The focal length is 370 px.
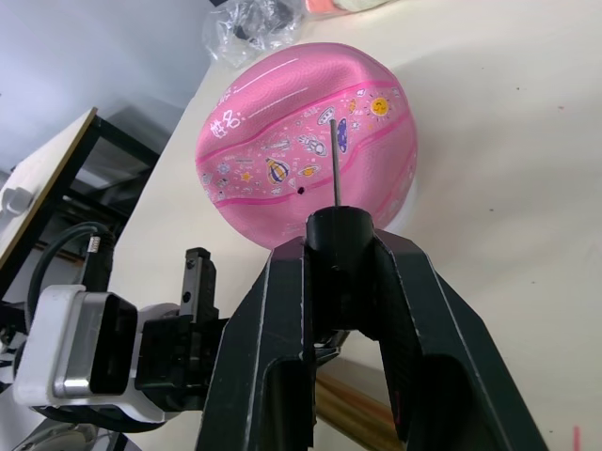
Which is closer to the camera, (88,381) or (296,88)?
(88,381)

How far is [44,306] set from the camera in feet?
0.51

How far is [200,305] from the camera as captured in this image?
201 millimetres

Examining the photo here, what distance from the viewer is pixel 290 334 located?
62 millimetres

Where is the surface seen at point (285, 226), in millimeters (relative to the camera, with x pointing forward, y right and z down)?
(279, -12, 4)

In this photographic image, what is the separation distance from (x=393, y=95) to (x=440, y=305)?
7.54 inches

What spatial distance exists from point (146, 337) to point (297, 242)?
0.456ft

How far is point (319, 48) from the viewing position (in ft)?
0.77

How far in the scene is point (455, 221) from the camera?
10.40 inches

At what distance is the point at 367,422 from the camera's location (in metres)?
0.23

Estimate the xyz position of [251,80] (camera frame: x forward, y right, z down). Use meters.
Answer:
(0.257, -0.035, -0.100)

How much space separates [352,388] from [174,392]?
0.12 m

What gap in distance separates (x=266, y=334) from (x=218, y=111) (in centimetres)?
25.1

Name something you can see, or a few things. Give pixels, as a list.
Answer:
- needle (335,160)

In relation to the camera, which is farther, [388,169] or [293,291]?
[388,169]

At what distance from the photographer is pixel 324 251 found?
0.09 meters

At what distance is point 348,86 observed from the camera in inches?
8.84

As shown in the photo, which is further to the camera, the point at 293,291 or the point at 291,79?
the point at 291,79
